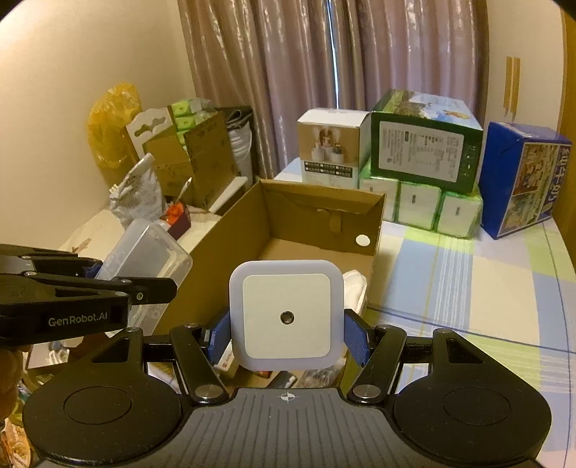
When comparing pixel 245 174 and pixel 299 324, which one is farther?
pixel 245 174

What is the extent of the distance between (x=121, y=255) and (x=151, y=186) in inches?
41.30

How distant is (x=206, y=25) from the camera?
4.173ft

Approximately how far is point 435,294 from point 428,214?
170 millimetres

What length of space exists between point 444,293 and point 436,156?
0.235 metres

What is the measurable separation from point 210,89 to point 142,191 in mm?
1074

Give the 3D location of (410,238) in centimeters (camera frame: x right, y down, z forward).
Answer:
(24.0, -2.1, 48.4)

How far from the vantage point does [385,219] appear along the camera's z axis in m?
0.530

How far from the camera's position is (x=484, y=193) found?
1.458 ft

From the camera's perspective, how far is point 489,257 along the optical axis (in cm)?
41.5

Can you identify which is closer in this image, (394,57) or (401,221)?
(401,221)

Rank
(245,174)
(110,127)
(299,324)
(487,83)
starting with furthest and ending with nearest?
(245,174) → (110,127) → (487,83) → (299,324)

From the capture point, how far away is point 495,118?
2.718 feet

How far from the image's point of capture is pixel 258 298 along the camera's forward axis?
13.2 centimetres

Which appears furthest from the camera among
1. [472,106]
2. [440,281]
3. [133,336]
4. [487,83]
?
[472,106]

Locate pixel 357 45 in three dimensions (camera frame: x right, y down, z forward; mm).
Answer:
(360, -1043, 1056)

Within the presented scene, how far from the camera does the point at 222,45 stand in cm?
134.8

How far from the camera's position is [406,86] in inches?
43.44

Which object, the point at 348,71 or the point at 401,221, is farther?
the point at 348,71

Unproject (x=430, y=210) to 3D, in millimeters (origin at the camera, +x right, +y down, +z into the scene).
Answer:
(276, -75, 465)

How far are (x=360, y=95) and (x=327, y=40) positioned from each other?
0.356 m

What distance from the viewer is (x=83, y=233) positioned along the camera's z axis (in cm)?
123.1

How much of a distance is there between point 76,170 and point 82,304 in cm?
160.2
